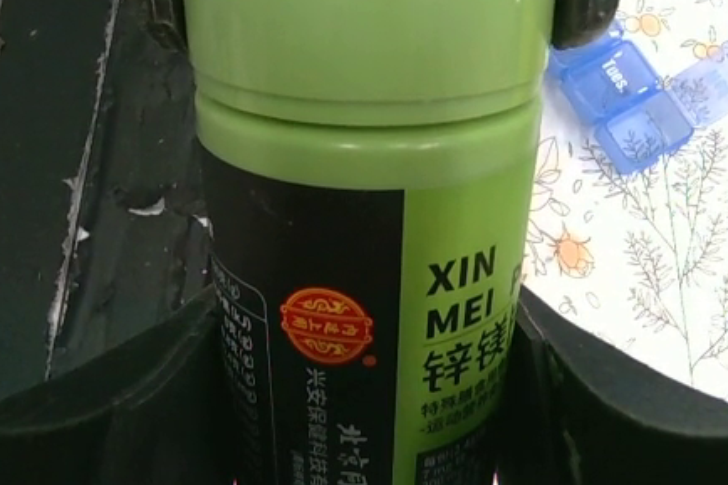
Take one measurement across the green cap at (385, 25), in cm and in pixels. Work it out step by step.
Actual span ≈ 4.5 cm
Endpoints: (187, 25), (551, 25)
Apparent span = 551 − 187 = 364 px
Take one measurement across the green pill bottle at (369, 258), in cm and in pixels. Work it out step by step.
Actual span ≈ 4.4 cm
Endpoints: (213, 258), (520, 258)
Apparent span = 520 − 213 = 307 px
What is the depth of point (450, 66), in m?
0.07
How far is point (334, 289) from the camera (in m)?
0.08
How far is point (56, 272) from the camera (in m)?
0.29
